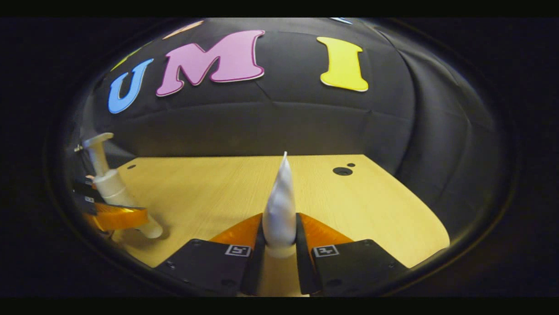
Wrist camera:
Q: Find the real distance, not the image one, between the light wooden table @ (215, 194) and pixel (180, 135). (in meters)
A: roughly 0.354 m
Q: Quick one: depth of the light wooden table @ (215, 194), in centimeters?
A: roughly 27.6 cm
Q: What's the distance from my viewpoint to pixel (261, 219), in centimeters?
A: roughly 12.4 cm
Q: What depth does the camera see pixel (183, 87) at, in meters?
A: roughly 0.318 m
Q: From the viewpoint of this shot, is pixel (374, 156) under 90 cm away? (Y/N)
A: Y
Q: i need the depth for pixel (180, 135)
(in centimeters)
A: roughly 43.0 cm
